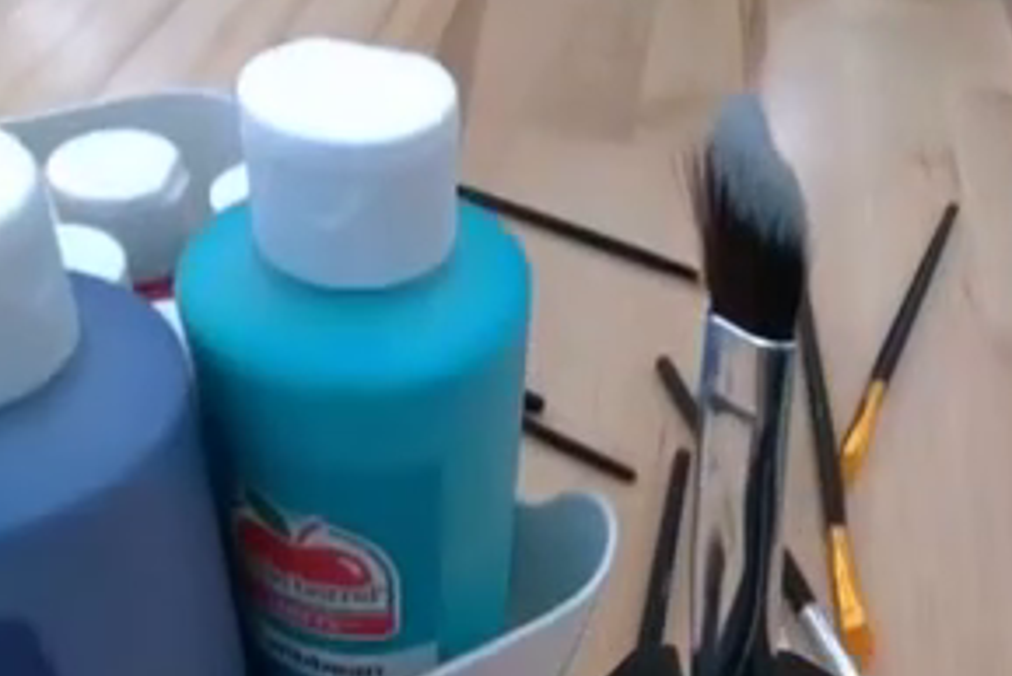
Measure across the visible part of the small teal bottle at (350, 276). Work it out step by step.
True size: about 9.8 cm
Edges: (304, 44), (427, 666)
Size in the image = sqrt((427 - 304)^2 + (666 - 44)^2) = 634 px
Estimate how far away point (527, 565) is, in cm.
23.6
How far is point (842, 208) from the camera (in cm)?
44.8
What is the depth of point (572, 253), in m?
0.406
